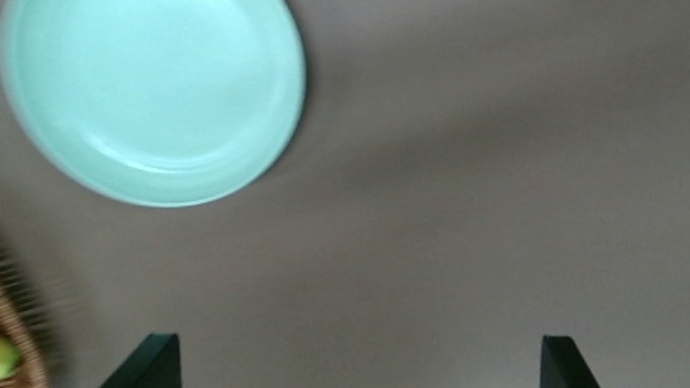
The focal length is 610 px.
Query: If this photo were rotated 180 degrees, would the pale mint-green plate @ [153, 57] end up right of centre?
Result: yes
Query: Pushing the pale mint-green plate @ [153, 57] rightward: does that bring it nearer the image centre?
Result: yes
